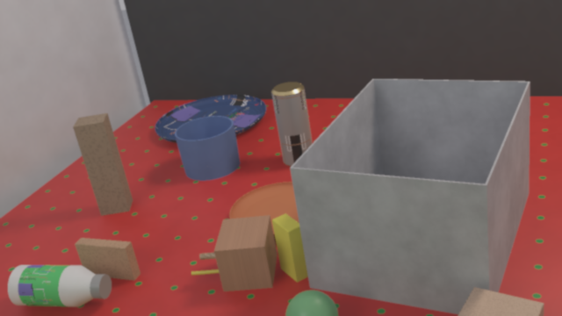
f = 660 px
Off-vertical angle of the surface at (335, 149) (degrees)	0 degrees
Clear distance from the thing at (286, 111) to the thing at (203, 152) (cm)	7.6 centimeters
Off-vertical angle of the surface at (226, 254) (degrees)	1 degree
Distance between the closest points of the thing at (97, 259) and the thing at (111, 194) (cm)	14.9 centimeters
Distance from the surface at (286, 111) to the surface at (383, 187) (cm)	39.1 centimeters
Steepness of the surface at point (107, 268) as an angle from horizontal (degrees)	90 degrees
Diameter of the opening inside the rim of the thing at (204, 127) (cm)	9.5 centimeters
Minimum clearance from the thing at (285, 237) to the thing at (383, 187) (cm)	0.9 centimeters
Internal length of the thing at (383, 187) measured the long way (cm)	27.0 centimeters
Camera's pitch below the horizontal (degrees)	26 degrees
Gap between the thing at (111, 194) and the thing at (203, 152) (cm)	10.0 centimeters
